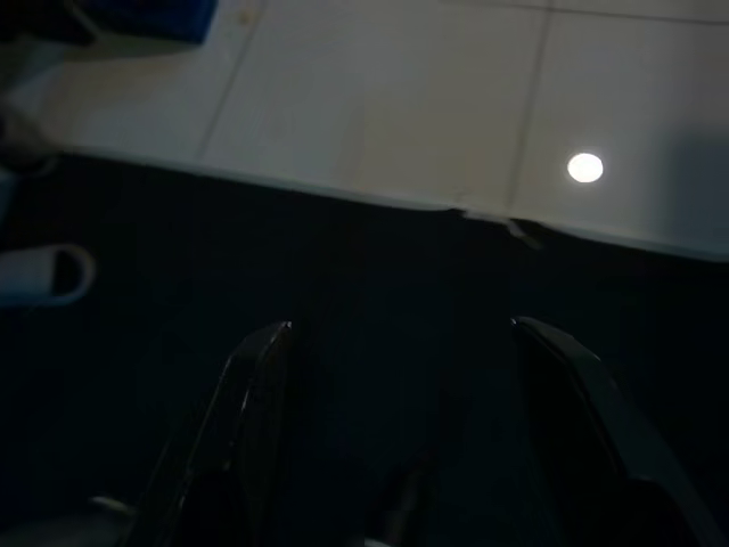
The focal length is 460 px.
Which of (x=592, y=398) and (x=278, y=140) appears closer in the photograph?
(x=592, y=398)

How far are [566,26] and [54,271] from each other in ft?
3.28

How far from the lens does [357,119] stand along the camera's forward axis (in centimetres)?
82.2

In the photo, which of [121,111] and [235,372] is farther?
[121,111]

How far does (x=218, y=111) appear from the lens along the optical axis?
2.796ft

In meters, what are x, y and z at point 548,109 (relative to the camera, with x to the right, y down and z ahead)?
(0.307, -0.264, 0.767)

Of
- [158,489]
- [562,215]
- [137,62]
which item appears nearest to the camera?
[158,489]

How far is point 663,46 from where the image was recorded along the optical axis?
794mm

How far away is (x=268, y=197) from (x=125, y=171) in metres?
0.28

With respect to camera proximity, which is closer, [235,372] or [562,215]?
[235,372]

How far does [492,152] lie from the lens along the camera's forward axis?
0.75m

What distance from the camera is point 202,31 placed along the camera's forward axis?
34.73 inches

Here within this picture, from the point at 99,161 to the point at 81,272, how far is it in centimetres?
21.4

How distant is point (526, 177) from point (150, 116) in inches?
27.13

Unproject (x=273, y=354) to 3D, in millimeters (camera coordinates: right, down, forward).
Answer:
(-18, 17, 91)

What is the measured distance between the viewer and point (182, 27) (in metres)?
0.87

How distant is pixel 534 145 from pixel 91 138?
80.0cm

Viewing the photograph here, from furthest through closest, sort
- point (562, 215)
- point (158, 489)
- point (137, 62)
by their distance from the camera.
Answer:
point (137, 62), point (562, 215), point (158, 489)

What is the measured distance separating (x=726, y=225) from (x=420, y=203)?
441mm

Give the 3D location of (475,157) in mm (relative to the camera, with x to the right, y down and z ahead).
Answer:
(180, -179, 749)

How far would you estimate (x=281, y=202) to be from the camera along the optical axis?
0.79m

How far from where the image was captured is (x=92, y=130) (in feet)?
2.85

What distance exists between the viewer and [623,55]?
793mm
